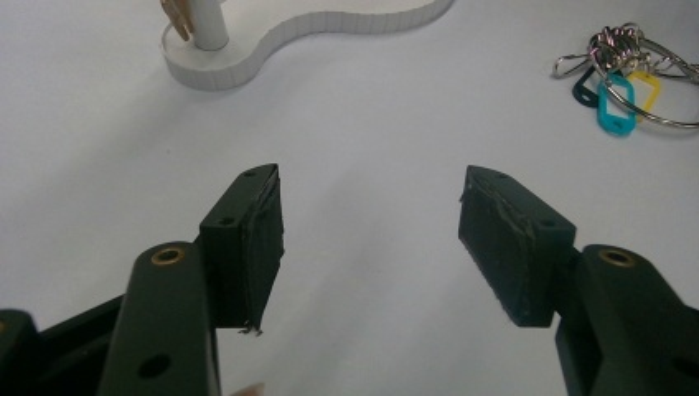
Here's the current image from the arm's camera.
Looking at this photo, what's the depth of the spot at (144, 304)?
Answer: 6.0 cm
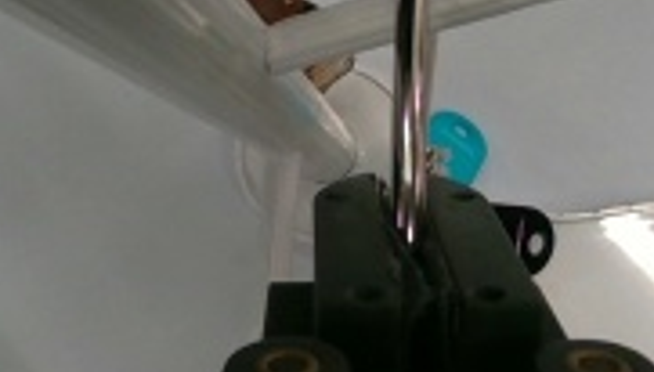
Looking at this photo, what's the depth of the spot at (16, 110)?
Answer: 28.0 cm
